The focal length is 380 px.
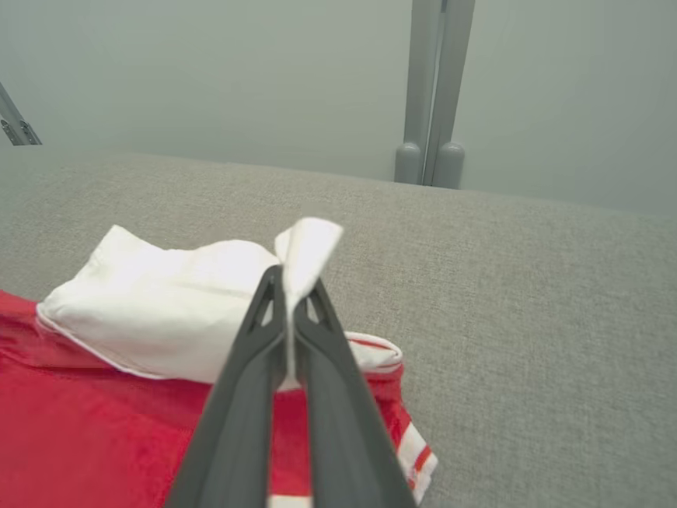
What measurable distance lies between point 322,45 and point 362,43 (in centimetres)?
5.9

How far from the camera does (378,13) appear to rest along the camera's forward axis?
491mm

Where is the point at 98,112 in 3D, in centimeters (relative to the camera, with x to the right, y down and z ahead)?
(-50.2, -29.9, 72.4)

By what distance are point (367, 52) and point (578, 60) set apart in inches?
9.68

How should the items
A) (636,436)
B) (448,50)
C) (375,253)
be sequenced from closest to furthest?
(636,436)
(375,253)
(448,50)

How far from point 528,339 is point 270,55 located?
0.52 m

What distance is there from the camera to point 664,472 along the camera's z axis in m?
0.18

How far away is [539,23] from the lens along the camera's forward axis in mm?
448

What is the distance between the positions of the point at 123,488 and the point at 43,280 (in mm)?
193

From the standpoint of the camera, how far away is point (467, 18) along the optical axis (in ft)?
1.54

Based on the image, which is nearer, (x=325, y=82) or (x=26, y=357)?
(x=26, y=357)

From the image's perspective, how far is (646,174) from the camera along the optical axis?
52.6 centimetres

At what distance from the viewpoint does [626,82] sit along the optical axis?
1.508 feet

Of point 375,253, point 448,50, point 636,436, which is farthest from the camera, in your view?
point 448,50

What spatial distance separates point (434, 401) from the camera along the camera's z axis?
0.21m

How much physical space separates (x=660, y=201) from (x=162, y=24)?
2.488ft

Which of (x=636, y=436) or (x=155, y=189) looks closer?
(x=636, y=436)

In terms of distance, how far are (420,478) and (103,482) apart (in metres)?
0.15

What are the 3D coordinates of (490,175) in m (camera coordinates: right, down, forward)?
(0.220, -0.116, 0.599)

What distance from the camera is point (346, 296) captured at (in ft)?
0.83

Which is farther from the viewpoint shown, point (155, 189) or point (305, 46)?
point (305, 46)

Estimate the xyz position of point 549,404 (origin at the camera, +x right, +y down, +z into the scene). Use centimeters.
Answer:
(10.3, 7.4, 20.6)

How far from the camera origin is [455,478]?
0.597ft
